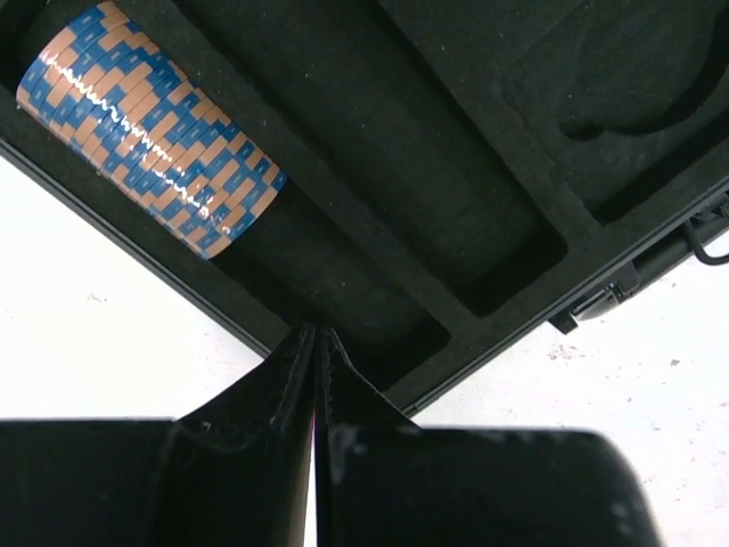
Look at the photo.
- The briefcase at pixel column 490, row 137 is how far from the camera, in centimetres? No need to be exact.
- 16 centimetres
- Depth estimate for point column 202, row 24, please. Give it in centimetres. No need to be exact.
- 14 centimetres
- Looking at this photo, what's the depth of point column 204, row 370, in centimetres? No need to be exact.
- 25 centimetres
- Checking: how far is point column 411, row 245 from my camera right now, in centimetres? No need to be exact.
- 18 centimetres
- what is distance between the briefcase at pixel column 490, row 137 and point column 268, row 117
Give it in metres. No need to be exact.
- 0.07 metres
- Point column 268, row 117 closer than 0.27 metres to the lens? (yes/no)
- yes
